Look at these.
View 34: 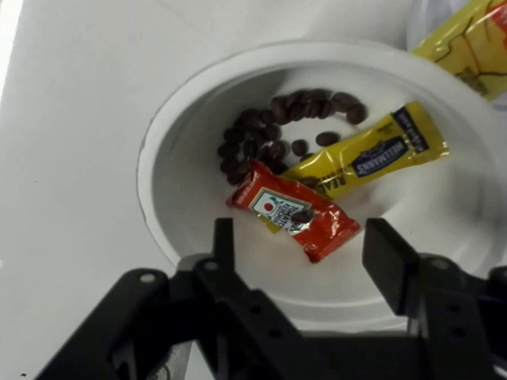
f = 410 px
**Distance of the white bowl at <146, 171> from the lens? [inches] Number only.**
6.8

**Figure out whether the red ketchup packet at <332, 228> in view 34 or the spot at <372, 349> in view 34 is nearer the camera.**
spot at <372, 349> in view 34

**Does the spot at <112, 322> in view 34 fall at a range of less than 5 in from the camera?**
Yes.

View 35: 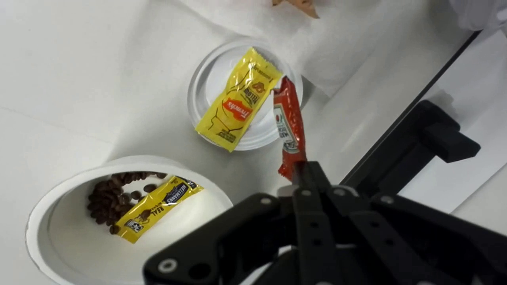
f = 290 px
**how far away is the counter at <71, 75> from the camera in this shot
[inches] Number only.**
8.0

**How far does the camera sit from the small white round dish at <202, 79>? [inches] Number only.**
8.6

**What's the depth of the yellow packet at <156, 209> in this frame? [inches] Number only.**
10.2

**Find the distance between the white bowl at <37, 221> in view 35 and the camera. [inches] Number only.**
7.6

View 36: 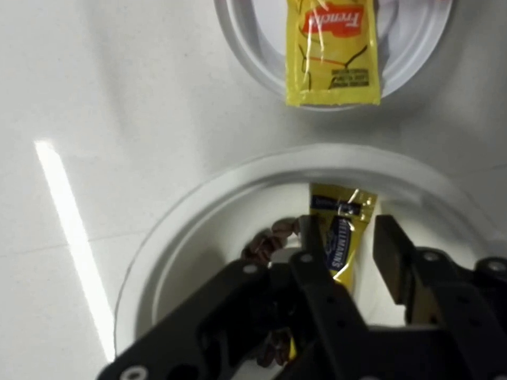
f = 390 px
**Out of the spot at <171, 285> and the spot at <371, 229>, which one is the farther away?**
spot at <371, 229>

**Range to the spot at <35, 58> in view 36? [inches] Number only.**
6.8

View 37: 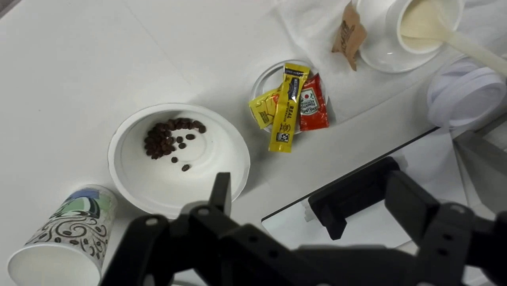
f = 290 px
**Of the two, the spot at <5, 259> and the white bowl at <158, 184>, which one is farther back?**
spot at <5, 259>

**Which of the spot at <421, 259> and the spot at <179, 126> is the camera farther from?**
spot at <179, 126>

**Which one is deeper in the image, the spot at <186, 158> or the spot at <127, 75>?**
spot at <186, 158>

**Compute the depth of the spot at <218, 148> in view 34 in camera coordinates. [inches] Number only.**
8.4

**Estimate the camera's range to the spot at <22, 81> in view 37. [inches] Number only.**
12.3

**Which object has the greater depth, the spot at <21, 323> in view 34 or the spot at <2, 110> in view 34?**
spot at <21, 323> in view 34

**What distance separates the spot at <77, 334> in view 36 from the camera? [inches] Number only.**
8.1

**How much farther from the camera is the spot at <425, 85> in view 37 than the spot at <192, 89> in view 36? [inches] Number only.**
7.7

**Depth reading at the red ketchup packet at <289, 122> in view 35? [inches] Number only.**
6.7

